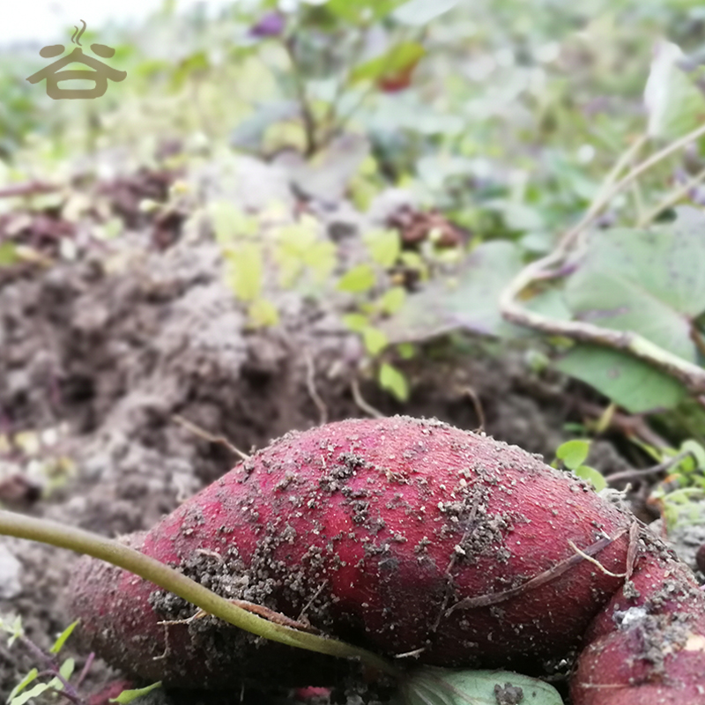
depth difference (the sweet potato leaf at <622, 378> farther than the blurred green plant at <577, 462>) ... 6.9 centimeters
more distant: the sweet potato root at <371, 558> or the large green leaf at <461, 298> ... the large green leaf
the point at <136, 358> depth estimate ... 52.9 centimeters
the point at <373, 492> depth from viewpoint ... 31.4 centimeters
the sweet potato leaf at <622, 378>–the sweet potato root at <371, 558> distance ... 16.2 centimeters
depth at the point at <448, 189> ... 64.3 centimeters
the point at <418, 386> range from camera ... 50.9 centimeters
